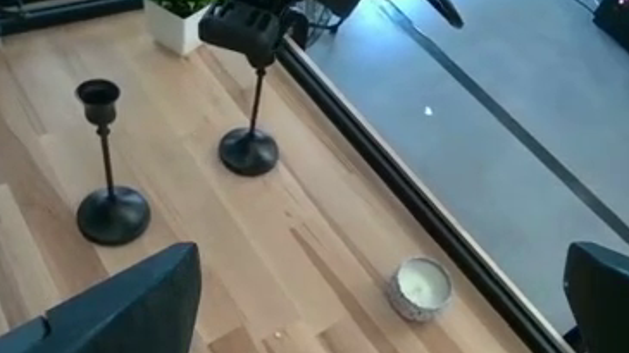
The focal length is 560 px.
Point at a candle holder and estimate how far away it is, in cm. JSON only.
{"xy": [421, 284], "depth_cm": 57.1}
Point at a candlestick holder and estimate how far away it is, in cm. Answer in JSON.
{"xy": [249, 147], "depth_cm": 64.5}
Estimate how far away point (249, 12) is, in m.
0.455
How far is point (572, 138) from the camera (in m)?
2.265
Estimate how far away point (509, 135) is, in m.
2.178
